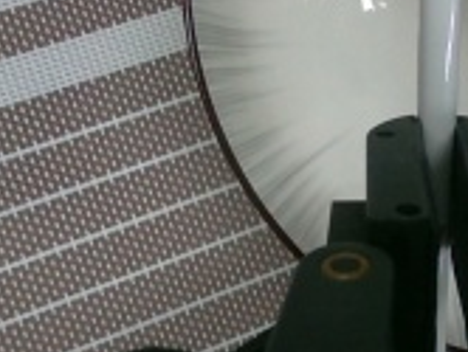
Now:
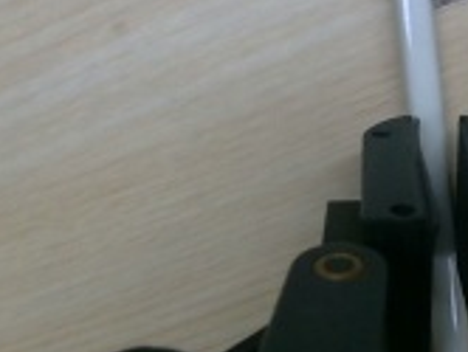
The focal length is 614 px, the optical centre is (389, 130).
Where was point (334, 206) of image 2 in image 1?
on the gripper
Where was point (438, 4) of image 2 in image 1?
out of view
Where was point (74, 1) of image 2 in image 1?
out of view
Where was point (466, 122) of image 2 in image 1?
on the gripper
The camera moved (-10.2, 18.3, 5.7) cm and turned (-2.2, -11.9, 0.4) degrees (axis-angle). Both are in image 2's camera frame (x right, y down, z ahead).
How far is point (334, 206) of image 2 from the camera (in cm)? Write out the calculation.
In image 1: it moves with the camera, so can't triangulate
Depth by eye ≈ 8.7 cm
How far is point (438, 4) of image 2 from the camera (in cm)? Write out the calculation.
In image 1: out of view, so can't triangulate
Depth by eye ≈ 11.1 cm
